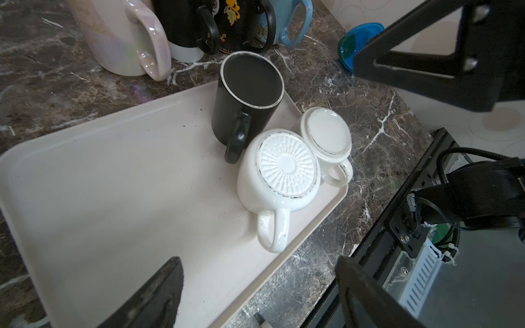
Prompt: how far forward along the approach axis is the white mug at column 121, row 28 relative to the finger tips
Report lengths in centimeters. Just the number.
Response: 19.4

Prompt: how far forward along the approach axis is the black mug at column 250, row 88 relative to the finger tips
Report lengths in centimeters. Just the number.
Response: 16.4

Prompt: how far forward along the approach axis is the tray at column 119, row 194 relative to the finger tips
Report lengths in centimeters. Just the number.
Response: 11.8

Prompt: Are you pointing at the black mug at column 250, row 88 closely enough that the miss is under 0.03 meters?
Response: no

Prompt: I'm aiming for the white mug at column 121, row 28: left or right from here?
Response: left

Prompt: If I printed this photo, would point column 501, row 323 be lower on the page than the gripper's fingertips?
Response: yes

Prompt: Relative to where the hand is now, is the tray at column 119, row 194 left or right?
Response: left

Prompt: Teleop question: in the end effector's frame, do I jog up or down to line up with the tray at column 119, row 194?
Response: down

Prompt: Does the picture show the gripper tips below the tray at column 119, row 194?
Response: yes

